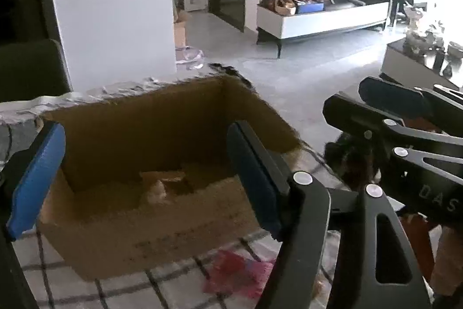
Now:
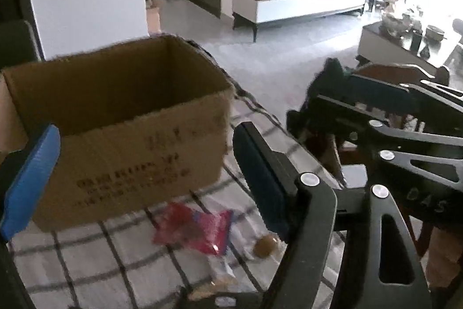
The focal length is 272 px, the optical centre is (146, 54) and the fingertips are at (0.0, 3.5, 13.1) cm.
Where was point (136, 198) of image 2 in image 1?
[189, 249]
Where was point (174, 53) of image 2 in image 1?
[230, 95]
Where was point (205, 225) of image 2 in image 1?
[257, 273]
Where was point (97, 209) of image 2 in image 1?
[147, 261]
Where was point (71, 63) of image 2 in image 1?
[119, 107]
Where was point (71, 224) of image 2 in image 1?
[116, 273]
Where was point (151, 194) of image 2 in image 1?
[203, 245]
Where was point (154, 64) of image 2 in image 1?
[207, 107]
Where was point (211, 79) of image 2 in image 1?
[272, 126]
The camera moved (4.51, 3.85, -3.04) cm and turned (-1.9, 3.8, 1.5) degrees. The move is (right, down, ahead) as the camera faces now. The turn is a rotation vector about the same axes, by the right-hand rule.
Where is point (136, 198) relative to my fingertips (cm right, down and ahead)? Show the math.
Same point in image 1: (189, 249)
Lens distortion: too large to triangulate
Estimated depth ≈ 26.7 cm
Right of the camera ≈ -1.0 cm
Down from the camera ≈ 15.7 cm
From the fingertips = (right, down, depth) − fingertips = (-1.0, 15.7, 26.7) − (0.0, 3.5, 13.1) = (-1.0, 12.2, 13.6) cm
Would closing now pinch that exact spot? no
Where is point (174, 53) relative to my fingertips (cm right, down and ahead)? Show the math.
Same point in image 1: (230, 95)
Lens distortion: too large to triangulate
Estimated depth ≈ 36.3 cm
Right of the camera = (x − centre x) × depth / focal length = (174 − 146) × 36.3 / 272 = 3.7 cm
Down from the camera = (y − centre y) × depth / focal length = (53 − 54) × 36.3 / 272 = -0.1 cm
From the fingertips = (right, down, depth) − fingertips = (3.7, -0.1, 36.3) − (0.0, 3.5, 13.1) = (3.7, -3.6, 23.2) cm
Would closing now pinch that exact spot? no
